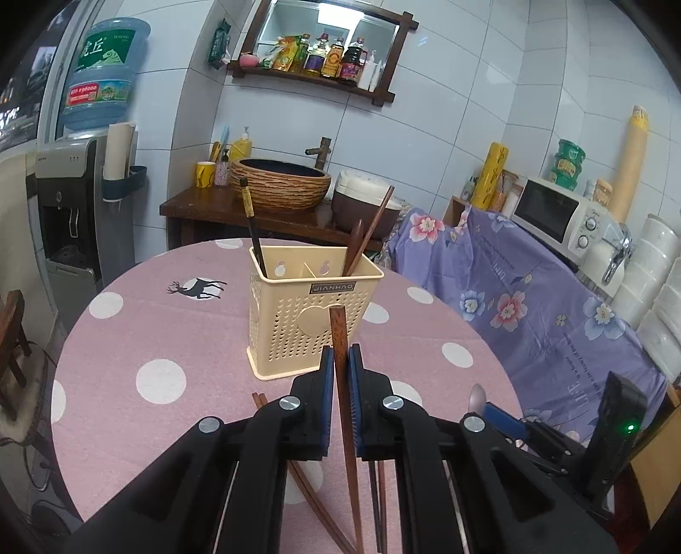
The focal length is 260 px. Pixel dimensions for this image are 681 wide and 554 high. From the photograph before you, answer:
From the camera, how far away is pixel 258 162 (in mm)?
992

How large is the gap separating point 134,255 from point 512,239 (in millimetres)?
1545

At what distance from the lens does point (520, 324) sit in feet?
2.39

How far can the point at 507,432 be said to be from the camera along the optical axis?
0.17m

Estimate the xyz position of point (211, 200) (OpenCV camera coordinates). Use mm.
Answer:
(-475, -314, 837)

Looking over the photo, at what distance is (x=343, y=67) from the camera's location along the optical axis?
0.81 m

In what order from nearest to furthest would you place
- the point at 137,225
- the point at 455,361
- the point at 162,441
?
1. the point at 162,441
2. the point at 455,361
3. the point at 137,225

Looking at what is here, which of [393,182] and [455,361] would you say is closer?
[455,361]

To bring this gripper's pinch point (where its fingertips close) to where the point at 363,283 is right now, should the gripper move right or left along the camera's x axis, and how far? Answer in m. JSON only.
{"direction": "right", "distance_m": 0.024}

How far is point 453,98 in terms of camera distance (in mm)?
1004

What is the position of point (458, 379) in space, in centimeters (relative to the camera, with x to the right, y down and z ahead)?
(20.3, 16.3, 40.1)

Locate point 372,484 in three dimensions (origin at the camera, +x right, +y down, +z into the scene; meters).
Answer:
(0.034, 0.216, 0.223)

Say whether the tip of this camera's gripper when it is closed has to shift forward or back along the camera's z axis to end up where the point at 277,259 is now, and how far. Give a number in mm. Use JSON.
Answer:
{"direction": "forward", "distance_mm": 166}

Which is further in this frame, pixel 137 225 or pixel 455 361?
pixel 137 225

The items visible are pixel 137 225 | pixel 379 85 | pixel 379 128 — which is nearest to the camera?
pixel 137 225

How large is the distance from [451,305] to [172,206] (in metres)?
1.05

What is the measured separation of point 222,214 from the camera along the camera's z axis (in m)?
0.76

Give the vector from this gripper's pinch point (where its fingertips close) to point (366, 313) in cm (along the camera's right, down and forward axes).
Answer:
(4.9, 1.8, 37.2)

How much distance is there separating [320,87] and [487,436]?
4.266ft

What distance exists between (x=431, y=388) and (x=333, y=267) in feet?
0.79

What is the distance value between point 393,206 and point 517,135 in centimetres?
99.4

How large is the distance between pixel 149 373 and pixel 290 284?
22.7cm

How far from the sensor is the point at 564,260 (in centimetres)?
70.6

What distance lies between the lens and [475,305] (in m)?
0.98

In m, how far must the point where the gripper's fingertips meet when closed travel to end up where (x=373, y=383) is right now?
0.04

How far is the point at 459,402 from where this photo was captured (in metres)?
0.35

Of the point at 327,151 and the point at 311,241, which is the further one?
the point at 327,151
